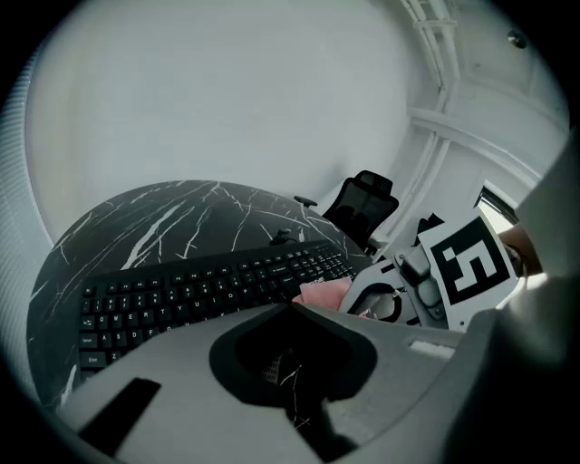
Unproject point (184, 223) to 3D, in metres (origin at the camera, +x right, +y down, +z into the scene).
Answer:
(-0.233, -0.021, 0.259)

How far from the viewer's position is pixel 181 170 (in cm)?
61.0

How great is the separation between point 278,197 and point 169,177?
64.6 cm

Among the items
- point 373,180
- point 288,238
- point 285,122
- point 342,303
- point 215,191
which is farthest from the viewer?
point 373,180

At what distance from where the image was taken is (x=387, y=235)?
161.6 centimetres

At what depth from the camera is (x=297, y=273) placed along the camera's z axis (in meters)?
0.214

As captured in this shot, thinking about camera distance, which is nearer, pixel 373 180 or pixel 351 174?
pixel 373 180

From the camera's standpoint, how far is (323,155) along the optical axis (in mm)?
954

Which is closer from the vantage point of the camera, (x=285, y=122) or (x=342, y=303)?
(x=342, y=303)

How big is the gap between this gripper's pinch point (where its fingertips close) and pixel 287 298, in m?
0.073

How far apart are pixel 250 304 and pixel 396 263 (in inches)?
6.96

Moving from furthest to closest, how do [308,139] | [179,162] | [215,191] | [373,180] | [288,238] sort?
[373,180], [308,139], [179,162], [215,191], [288,238]

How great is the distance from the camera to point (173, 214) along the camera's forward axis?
0.885ft

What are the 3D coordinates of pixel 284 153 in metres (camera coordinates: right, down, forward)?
(-0.036, -0.520, 0.824)

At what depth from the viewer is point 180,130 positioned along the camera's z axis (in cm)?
48.8

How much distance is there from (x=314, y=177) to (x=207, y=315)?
110.0cm

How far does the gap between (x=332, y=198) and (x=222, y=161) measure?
99.7 centimetres

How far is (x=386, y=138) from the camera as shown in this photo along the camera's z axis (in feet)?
3.601

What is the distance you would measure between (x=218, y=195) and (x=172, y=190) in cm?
15.9

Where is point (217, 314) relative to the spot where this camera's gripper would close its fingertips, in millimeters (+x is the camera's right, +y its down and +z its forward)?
(-86, 36, 15)

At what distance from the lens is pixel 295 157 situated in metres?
0.875

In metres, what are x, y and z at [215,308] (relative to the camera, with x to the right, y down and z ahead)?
(-0.082, 0.084, 0.128)

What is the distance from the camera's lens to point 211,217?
309mm

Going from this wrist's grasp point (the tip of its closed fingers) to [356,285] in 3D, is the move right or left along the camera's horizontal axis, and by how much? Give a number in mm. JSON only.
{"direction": "right", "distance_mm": 77}

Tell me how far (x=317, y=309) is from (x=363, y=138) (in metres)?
1.434

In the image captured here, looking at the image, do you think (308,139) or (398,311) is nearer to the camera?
(398,311)

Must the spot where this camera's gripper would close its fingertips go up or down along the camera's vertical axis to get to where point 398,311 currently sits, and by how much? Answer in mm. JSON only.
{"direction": "down", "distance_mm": 31}
